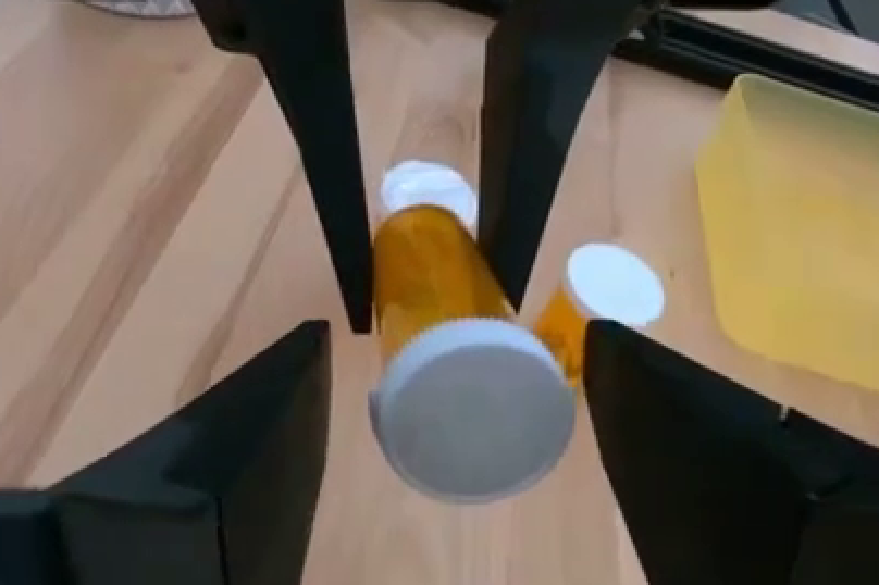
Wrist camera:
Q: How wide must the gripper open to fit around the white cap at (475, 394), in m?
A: Around 0.025 m, I'd say.
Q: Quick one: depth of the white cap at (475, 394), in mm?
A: Roughly 92 mm.
